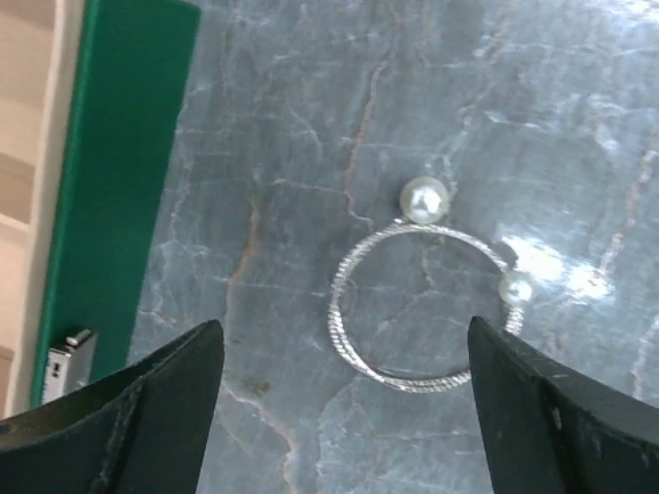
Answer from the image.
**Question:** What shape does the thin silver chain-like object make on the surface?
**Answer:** It makes a rounded loop, roughly a circle.

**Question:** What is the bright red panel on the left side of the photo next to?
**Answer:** The panel on the left is green, not red, and it is next to a pale edge and the grey surface.

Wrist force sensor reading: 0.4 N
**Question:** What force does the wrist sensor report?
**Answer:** 0.4 N

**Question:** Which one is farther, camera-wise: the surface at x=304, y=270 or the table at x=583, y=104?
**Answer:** surface at x=304, y=270

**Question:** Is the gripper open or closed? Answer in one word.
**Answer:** Open

